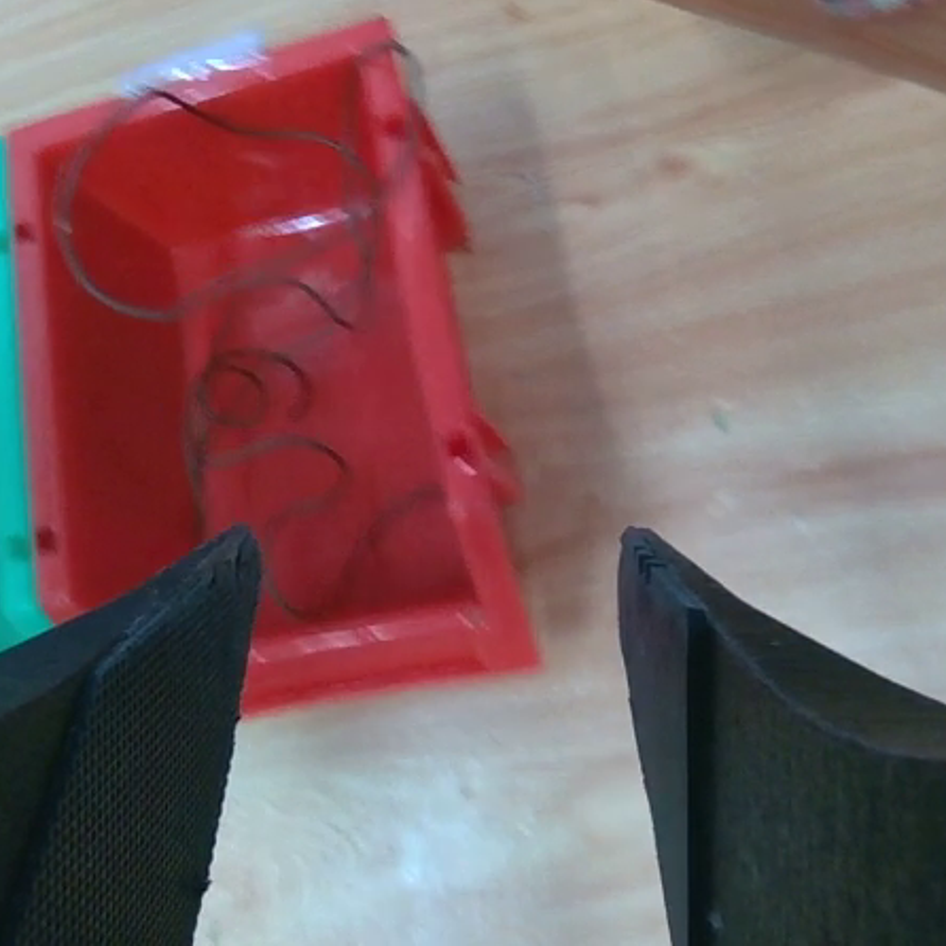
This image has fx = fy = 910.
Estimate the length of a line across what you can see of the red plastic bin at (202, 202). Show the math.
Physical span ≈ 17.8 cm
Edges: (205, 78), (304, 702)
Span in pixels = sqrt((304 - 205)^2 + (702 - 78)^2) = 632 px
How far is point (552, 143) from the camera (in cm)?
31.4
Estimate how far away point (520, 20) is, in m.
0.325
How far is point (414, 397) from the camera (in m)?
0.304
